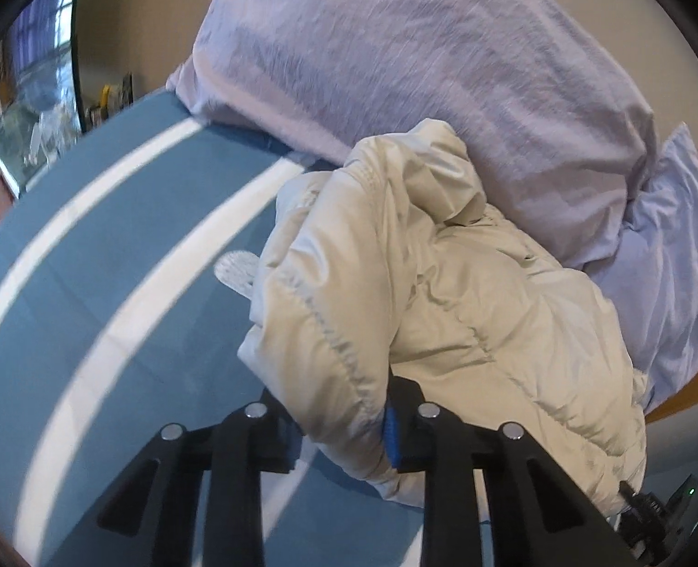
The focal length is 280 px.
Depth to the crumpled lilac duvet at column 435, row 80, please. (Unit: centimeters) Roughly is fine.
20 cm
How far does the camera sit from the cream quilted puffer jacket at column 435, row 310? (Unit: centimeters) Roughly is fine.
15 cm
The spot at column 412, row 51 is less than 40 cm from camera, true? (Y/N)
Y
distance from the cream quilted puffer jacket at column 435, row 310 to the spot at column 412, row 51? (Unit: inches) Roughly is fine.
9 in
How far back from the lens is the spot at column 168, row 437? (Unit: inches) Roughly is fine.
2 in
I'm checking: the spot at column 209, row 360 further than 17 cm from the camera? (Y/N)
N
